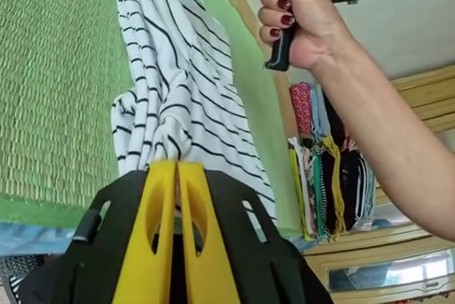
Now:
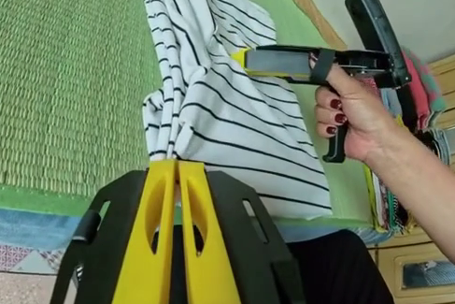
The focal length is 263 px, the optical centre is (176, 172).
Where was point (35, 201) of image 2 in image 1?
out of view
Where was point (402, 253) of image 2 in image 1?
[327, 260]
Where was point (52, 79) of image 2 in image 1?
[21, 66]
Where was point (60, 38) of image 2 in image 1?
[32, 22]
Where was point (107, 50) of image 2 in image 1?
[79, 44]
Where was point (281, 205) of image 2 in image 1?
hidden
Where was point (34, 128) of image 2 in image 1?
out of view
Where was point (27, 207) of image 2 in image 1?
out of view
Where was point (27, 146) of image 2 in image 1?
out of view
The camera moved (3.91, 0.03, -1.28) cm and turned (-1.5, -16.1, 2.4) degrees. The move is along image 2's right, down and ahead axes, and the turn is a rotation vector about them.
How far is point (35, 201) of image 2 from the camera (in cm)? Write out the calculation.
In image 1: out of view, so can't triangulate
Depth by eye ≈ 17.5 cm
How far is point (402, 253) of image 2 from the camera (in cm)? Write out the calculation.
In image 1: (327, 260)
Lens distortion: too large to triangulate
Depth by eye ≈ 141.8 cm
